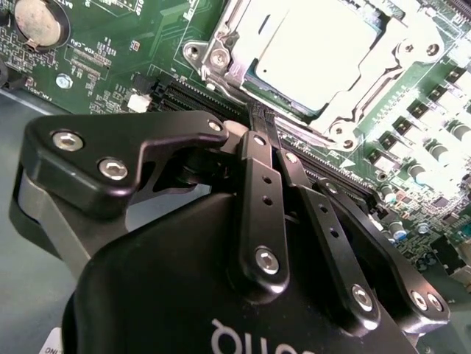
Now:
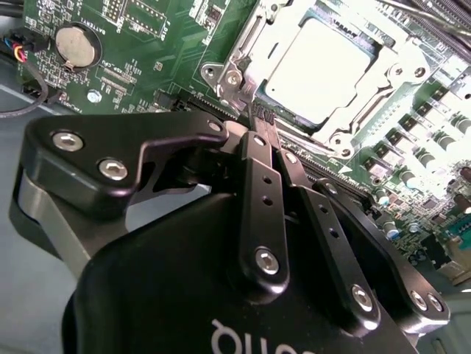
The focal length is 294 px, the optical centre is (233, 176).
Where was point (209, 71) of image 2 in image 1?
[193, 51]
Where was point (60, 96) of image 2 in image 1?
[26, 82]
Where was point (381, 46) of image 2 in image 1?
[389, 18]
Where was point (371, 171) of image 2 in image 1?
[376, 165]
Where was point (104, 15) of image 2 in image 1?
out of view
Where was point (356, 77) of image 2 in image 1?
[360, 56]
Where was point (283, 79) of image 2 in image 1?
[277, 57]
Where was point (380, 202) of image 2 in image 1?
[386, 200]
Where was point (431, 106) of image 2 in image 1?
[445, 90]
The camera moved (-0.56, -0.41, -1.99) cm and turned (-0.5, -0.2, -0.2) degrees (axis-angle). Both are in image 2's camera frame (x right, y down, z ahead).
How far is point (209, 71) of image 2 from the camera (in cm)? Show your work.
Same point in image 1: (193, 51)
Lens distortion: small
Without the rotation = (193, 51) rotated by (0.5, 0.2, 0.2) degrees = (194, 48)
Parallax in y = 48 - 71 = -23 px
Pixels from centre = 48 - 176 = -128 px
Depth = (focal length * move down - pixels from centre * move ahead) / parallax = (294 * (-0.41) - (-128) * (-1.99)) / (-23) = (-120.54 - 254.72) / (-23) = -375.26 / (-23) = 16.3 cm
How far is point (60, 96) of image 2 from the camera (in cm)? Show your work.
Same point in image 1: (26, 82)
Lens distortion: small
Without the rotation = (26, 82) rotated by (0.5, 0.2, 0.2) degrees = (27, 79)
Parallax in x = 27 - 60 = -33 px
Pixels from centre = 27 - 233 = -206 px
Depth = (focal length * move right - pixels from centre * move ahead) / parallax = (294 * (-0.56) - (-206) * (-1.99)) / (-33) = (-164.64 - 409.94) / (-33) = -574.58 / (-33) = 17.4 cm
